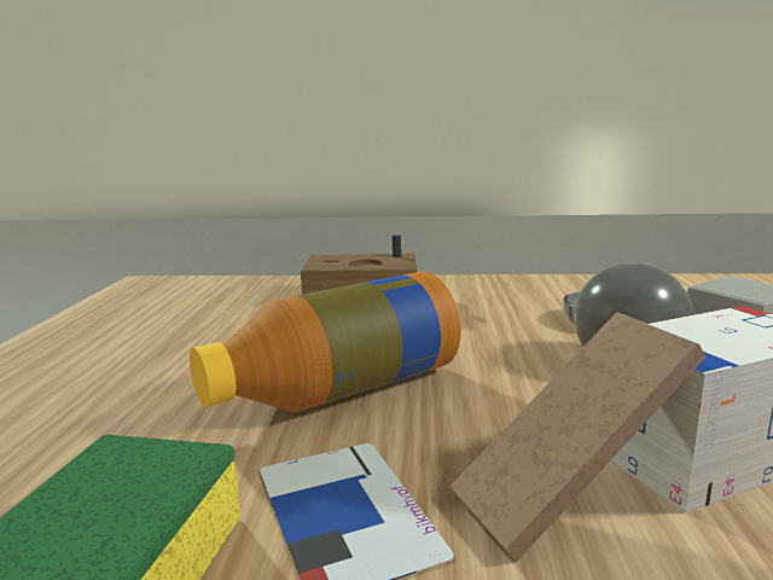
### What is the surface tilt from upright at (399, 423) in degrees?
90

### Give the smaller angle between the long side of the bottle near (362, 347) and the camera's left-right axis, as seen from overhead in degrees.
35

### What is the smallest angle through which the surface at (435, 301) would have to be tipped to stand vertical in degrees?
41

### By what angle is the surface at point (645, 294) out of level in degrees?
48

